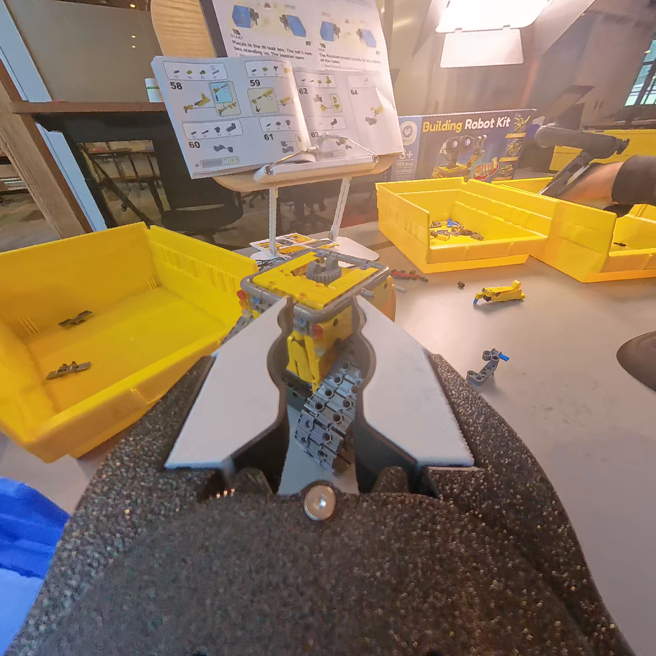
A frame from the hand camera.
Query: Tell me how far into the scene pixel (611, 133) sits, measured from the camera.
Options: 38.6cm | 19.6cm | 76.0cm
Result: 76.0cm
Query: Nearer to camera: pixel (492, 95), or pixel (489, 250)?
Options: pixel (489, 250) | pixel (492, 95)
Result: pixel (489, 250)
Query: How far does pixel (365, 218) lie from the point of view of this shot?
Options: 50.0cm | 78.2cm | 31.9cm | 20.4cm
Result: 78.2cm
